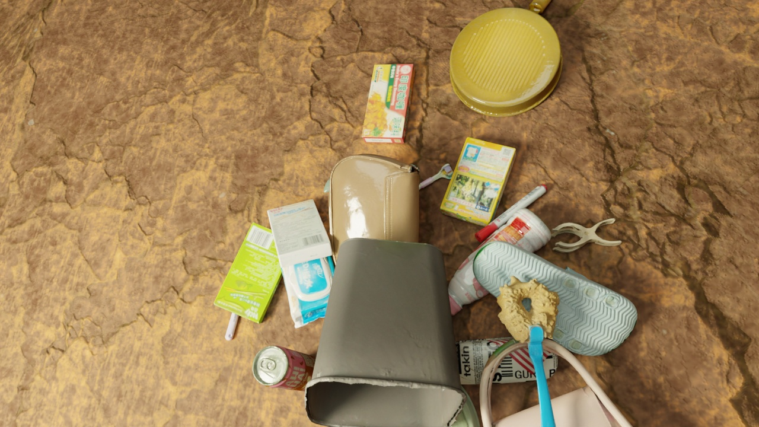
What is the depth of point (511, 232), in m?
0.809
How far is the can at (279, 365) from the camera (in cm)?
82.1
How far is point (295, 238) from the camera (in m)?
0.899
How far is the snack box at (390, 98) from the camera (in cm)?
101.3
